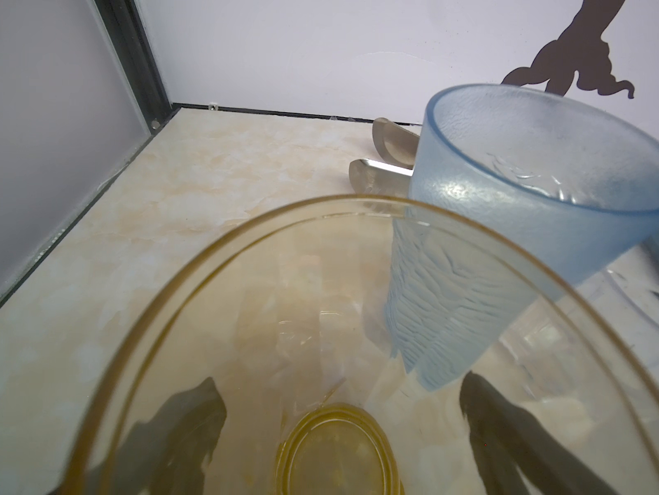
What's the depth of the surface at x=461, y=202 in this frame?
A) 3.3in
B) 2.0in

A)

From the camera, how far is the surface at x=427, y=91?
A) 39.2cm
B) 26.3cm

A)

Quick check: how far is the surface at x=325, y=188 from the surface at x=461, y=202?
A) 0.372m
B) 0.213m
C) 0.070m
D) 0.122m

B)

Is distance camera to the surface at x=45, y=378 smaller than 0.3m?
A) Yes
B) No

A)

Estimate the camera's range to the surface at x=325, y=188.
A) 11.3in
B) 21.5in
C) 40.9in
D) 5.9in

A)

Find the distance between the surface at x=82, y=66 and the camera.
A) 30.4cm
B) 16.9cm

A)

